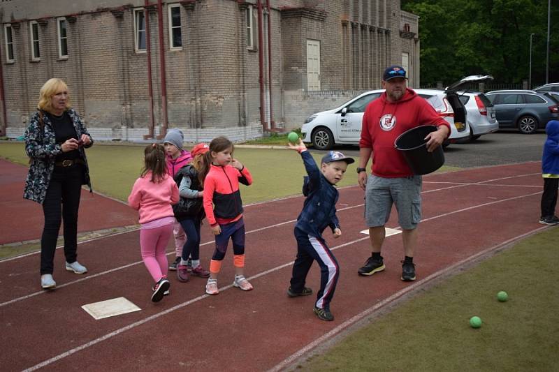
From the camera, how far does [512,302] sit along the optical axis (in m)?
5.49

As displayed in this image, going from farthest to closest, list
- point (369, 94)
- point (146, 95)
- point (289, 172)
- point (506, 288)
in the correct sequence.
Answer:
point (146, 95) → point (369, 94) → point (289, 172) → point (506, 288)

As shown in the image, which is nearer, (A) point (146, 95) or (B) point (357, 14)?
(A) point (146, 95)

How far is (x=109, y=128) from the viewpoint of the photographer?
24.7 m

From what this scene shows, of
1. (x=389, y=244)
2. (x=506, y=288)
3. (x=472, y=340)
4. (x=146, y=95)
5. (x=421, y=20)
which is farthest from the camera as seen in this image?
(x=421, y=20)

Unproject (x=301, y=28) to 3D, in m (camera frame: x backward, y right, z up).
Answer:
(-25.23, 0.90, 6.45)

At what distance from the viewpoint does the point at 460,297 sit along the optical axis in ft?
18.5

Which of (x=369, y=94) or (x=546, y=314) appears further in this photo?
(x=369, y=94)

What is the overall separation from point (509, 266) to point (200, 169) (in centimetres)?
342

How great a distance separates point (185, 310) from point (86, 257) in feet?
7.88

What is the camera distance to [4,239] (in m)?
8.59

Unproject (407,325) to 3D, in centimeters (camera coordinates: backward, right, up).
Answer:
(-501, 104, -113)

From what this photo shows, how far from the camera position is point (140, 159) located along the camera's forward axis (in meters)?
18.0

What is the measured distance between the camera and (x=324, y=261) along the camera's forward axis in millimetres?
5316

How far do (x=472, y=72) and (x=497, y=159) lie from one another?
144 ft

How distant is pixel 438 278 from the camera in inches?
247

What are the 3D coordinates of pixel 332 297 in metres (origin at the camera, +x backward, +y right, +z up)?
(-5.42, 0.46, -0.98)

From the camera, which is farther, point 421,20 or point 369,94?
point 421,20

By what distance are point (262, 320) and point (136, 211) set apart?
18.0ft

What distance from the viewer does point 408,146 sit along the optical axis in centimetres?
590

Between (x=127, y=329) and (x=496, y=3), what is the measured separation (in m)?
54.9

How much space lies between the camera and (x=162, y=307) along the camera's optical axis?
5.70 m

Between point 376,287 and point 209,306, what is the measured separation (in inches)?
65.5
